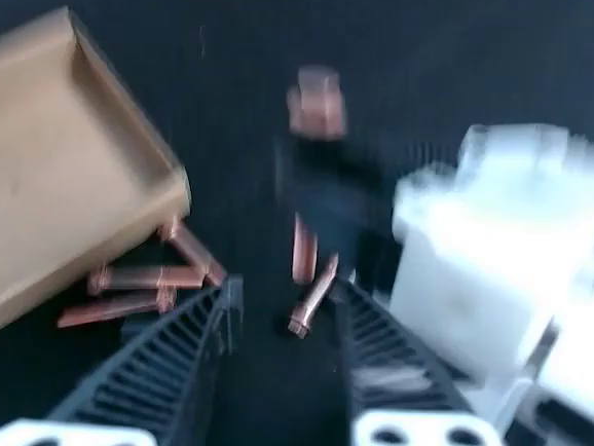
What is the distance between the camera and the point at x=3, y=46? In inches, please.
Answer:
Roughly 14.2 inches.
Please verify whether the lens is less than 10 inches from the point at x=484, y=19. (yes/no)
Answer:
No
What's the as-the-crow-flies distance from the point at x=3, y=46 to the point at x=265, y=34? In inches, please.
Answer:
Just about 8.4 inches.
